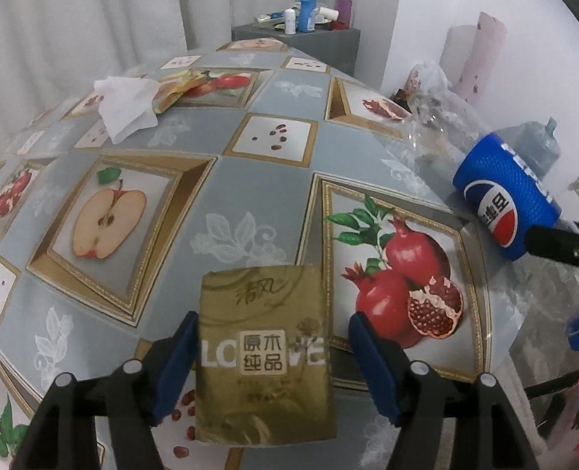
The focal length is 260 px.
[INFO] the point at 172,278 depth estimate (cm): 13.0
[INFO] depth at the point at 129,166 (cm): 18.0
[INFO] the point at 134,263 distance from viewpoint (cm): 13.3
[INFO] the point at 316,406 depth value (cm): 8.2
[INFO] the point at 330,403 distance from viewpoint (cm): 8.2
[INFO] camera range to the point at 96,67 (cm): 63.3
